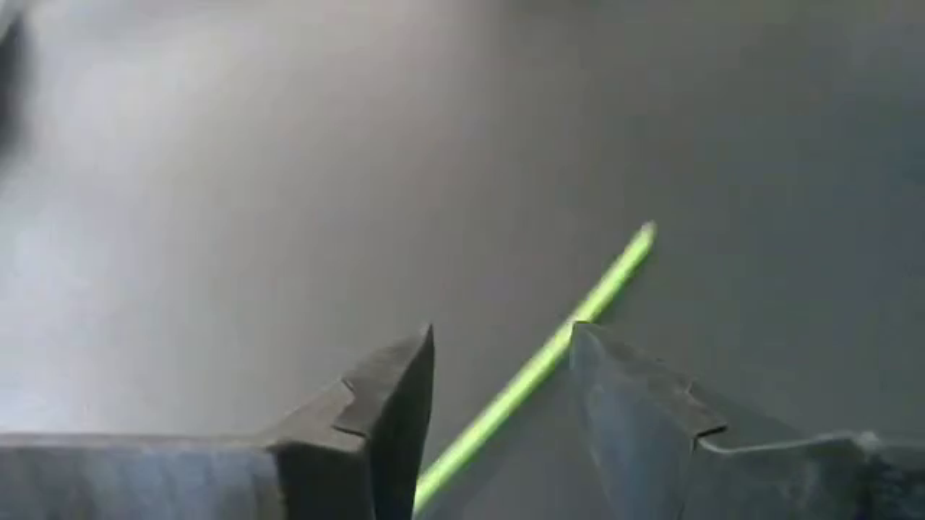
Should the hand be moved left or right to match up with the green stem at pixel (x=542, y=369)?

Right.

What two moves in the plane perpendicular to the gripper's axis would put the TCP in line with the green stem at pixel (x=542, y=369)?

1.6 cm to the right, 3.3 cm down.

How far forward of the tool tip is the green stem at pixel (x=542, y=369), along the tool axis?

Approximately 4.2 cm.

